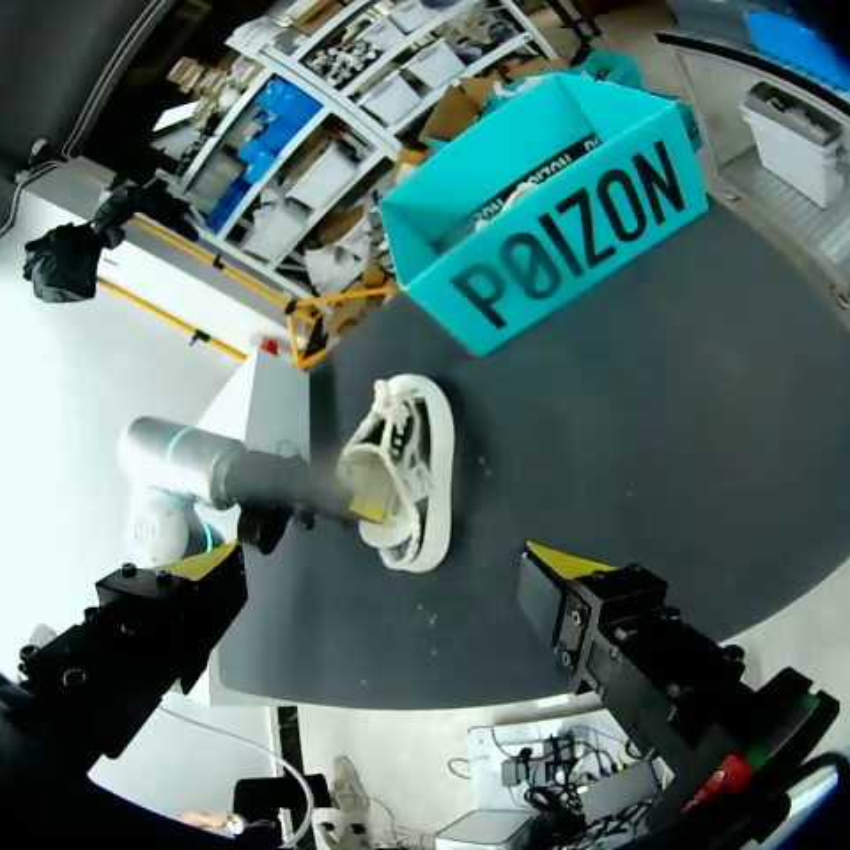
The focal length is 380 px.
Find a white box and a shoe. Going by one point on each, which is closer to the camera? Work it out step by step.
White box: pixel (388, 98), depth ≈ 146.5 cm
Shoe: pixel (395, 461), depth ≈ 41.0 cm
Comparison: 41.0 < 146.5
Closer to the camera: shoe
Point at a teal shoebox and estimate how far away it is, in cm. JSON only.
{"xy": [486, 257], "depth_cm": 35.8}
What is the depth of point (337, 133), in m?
1.723
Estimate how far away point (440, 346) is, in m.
0.553
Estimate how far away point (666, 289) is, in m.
0.307
